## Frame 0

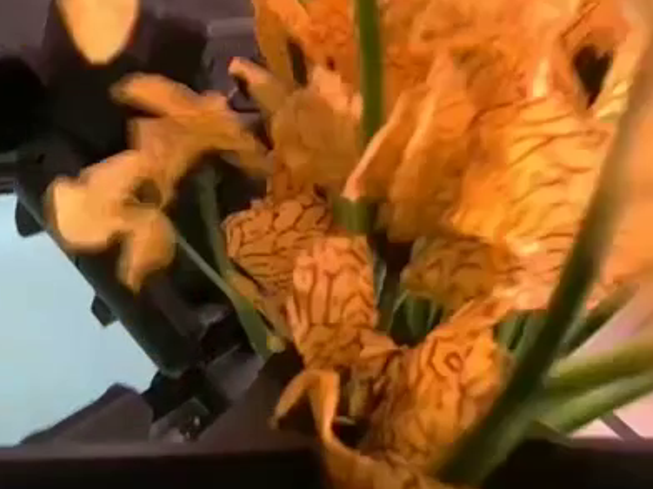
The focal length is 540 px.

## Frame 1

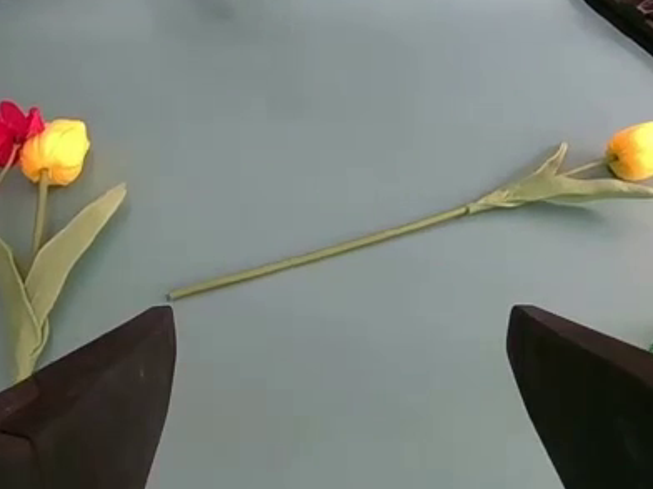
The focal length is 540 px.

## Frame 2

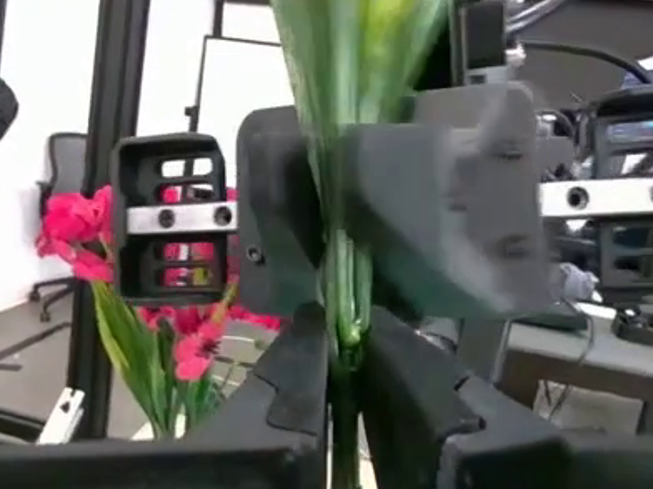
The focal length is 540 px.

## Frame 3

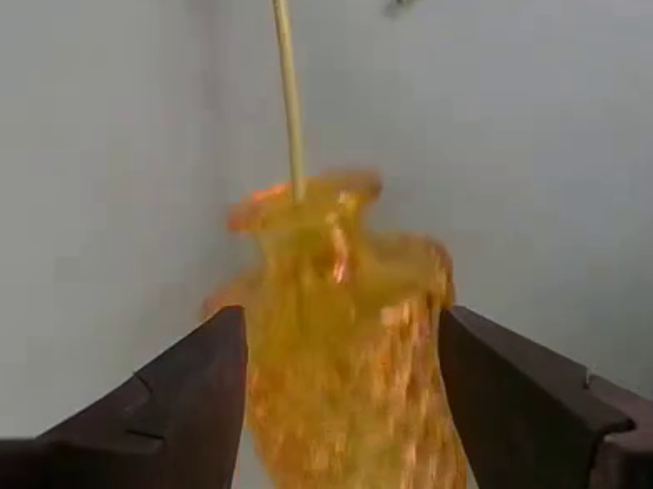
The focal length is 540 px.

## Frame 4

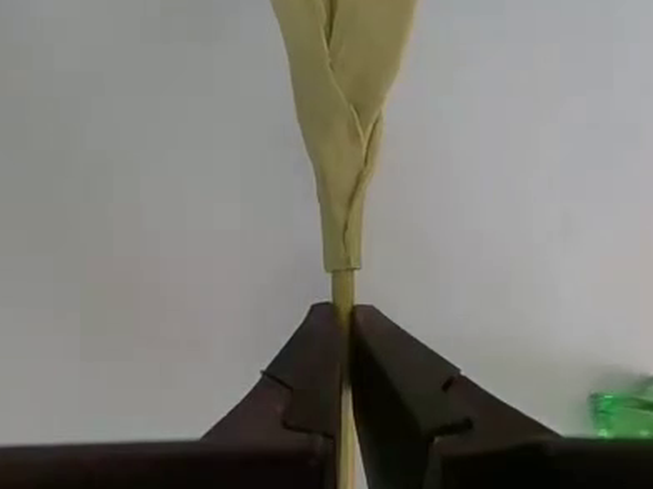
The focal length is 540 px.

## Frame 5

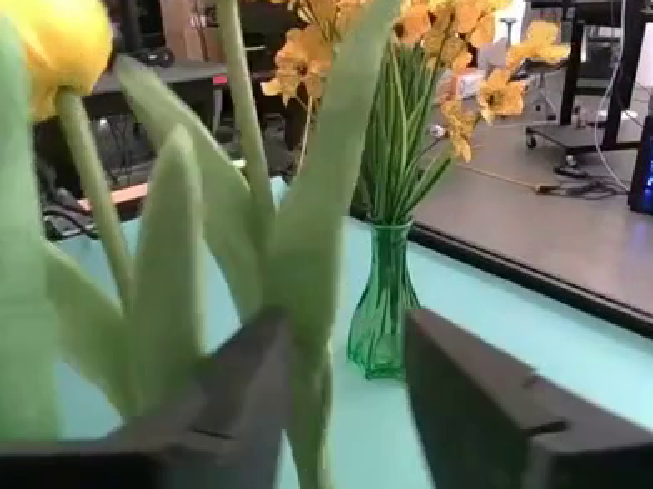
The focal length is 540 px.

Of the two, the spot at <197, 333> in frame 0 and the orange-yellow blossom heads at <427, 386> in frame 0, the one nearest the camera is the orange-yellow blossom heads at <427, 386> in frame 0.
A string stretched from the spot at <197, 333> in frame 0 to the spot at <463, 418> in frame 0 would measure 0.113m.
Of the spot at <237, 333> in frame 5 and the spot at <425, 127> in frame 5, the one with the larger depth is the spot at <425, 127> in frame 5.
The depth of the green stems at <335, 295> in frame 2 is 0.101m.
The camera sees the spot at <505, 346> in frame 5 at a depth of 0.472m.
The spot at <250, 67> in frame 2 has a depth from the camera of 3.146m.
